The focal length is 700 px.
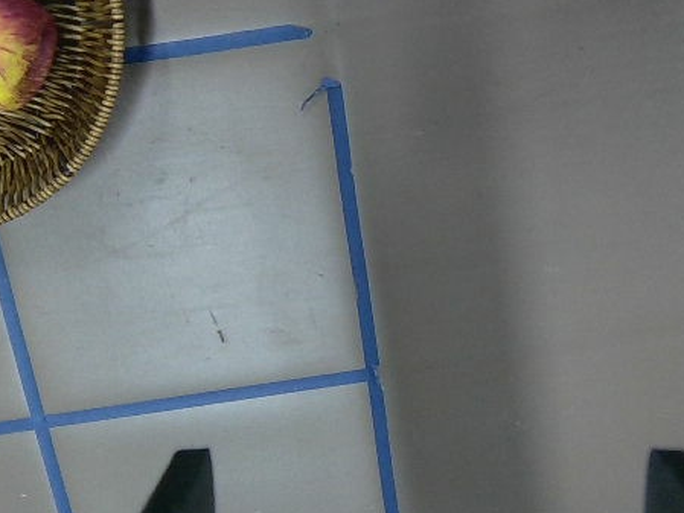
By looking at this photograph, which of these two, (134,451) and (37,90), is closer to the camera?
(37,90)

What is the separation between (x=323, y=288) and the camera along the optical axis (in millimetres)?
488

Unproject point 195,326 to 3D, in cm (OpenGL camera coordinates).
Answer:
(-10.2, -4.9, -49.4)

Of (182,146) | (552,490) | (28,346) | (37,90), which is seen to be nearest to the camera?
(37,90)

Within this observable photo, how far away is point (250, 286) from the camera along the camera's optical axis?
1.597 ft

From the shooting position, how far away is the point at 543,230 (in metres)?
0.480

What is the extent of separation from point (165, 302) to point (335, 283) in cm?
11.8

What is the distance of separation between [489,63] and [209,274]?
0.234m

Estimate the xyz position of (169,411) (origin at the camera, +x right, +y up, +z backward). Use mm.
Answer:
(-123, -111, -511)

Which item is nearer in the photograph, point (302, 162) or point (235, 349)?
point (302, 162)

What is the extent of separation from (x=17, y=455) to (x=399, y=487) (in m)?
0.279

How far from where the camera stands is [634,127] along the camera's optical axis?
1.516ft

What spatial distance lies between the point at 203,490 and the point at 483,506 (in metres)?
0.442

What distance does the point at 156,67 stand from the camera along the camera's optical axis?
446 millimetres

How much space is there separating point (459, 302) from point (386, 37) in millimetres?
187

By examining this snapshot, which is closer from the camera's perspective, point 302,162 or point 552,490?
point 302,162

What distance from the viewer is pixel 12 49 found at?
382mm

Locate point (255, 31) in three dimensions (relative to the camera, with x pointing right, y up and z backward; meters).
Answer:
(-0.055, 0.142, -0.441)

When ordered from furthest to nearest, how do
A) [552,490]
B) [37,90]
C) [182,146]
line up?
[552,490]
[182,146]
[37,90]

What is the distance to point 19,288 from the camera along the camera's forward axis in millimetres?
483

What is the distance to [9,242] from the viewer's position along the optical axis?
0.474 m

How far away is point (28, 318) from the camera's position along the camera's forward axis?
19.27 inches

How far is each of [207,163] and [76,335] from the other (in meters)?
0.153
